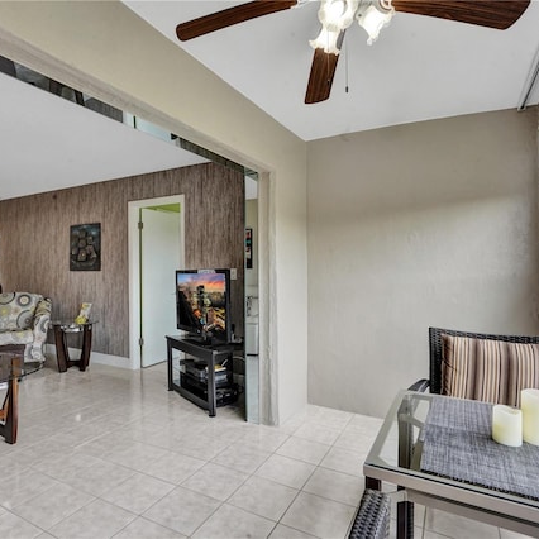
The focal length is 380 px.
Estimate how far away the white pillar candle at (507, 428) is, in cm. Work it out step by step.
Endpoints: (507, 405), (507, 446)
Actual size: about 14.4 cm
Size in pixels = 446 - 405 = 41 px
Distance = focal length * actual size / size in pixels = 380 * 14.4 / 41 = 133.5 cm
